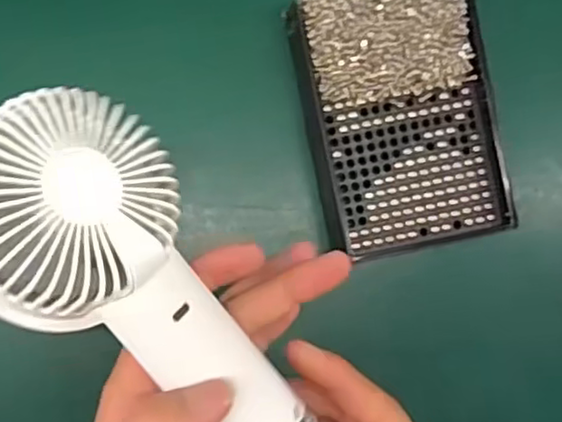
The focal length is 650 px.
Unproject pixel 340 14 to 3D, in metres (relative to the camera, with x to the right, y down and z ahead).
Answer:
(0.025, -0.095, 0.346)

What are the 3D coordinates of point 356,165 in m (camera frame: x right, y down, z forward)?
(0.035, -0.022, 0.352)

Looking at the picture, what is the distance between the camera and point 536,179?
1.412ft

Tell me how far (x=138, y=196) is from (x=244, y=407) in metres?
0.090

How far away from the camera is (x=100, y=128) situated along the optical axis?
0.229m

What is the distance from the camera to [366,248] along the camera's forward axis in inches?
13.72

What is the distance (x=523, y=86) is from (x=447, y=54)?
0.102 metres

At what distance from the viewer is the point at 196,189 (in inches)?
13.85

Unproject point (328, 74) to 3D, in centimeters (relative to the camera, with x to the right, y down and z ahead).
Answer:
(2.0, -6.7, 34.8)

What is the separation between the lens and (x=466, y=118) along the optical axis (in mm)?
367

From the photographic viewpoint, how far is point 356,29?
0.348 metres

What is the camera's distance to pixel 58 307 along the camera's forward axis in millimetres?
225

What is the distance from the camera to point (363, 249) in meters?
0.348

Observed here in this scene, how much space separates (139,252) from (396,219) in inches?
6.62

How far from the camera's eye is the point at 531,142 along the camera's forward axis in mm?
437
